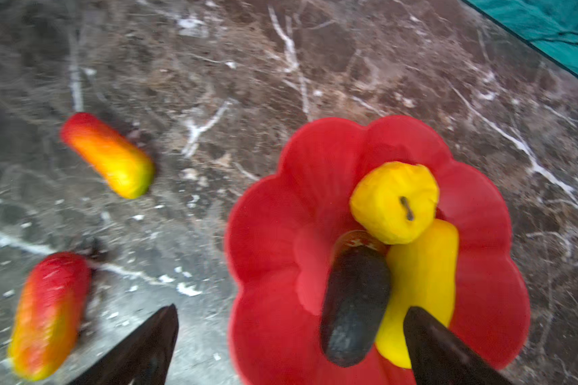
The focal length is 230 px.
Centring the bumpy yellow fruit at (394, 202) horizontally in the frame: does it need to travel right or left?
left
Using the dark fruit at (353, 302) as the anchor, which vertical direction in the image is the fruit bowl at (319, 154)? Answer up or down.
up
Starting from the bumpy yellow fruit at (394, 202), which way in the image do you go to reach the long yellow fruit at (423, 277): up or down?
down
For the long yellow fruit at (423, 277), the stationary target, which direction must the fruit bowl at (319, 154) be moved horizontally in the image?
right
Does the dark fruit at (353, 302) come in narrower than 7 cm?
yes
